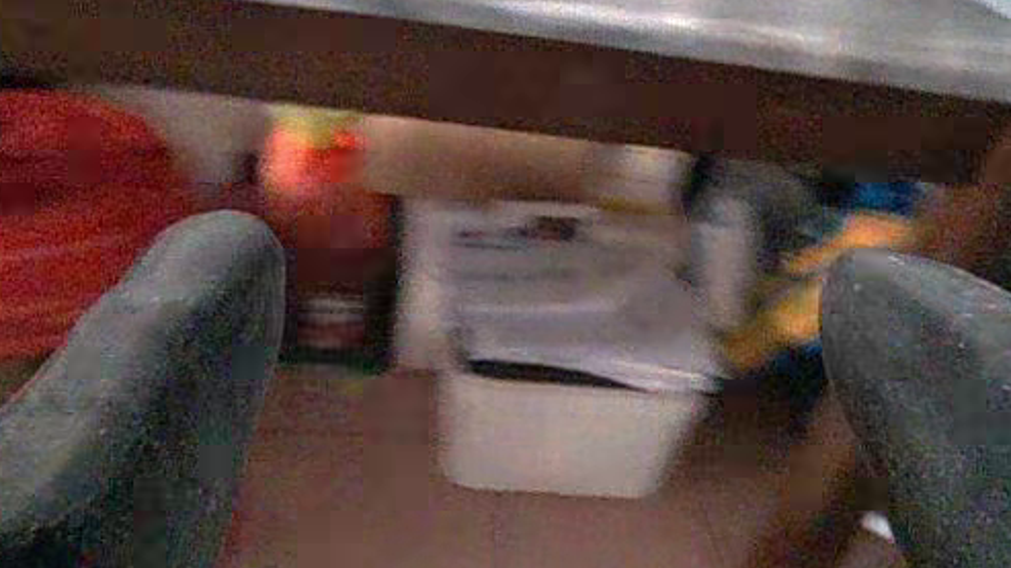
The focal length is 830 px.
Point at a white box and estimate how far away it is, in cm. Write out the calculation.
Location: (567, 413)
Opposite edges: (437, 426), (677, 451)
Size in pixels = √((677 - 437)² + (451 - 426)²) = 241 px
Real size ≈ 29.7 cm
Depth = focal length · real size / size in pixels = 830 · 29.7 / 241 = 102.3 cm
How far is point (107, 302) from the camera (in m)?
0.076
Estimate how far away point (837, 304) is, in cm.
9.9
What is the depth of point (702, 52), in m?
0.500
